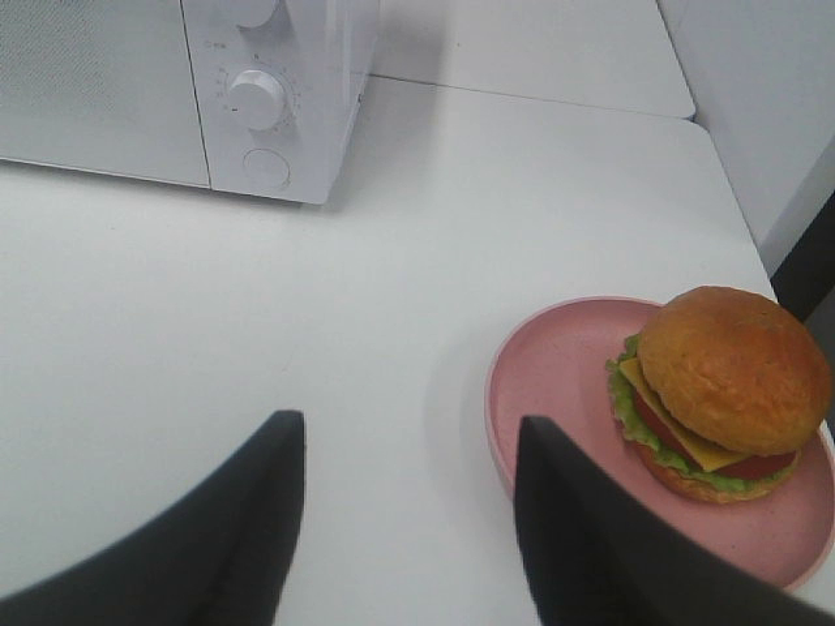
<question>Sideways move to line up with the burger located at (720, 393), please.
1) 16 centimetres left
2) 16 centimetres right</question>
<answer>2</answer>
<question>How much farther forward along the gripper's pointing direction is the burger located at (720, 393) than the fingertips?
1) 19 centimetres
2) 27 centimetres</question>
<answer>1</answer>
